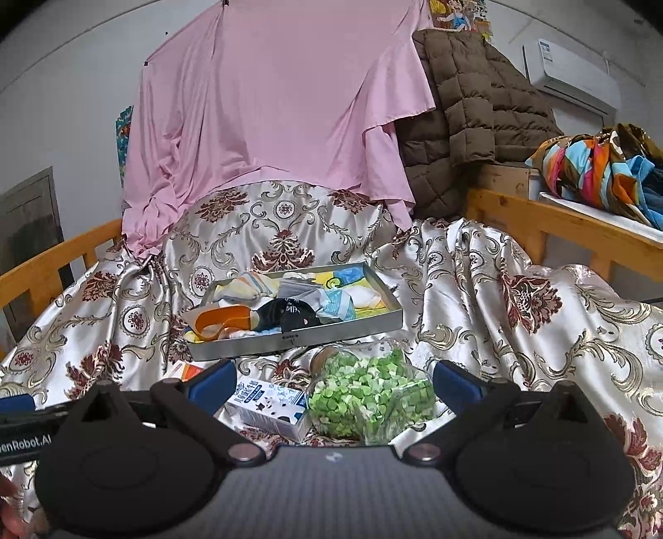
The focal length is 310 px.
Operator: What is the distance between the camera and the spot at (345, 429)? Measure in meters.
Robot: 0.318
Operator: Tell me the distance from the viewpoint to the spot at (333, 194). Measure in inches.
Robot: 32.3
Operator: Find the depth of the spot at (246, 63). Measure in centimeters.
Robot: 94.8
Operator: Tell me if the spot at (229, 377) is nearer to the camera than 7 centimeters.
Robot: no
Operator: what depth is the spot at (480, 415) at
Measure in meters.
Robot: 0.069
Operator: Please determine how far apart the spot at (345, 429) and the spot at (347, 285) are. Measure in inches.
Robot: 15.2
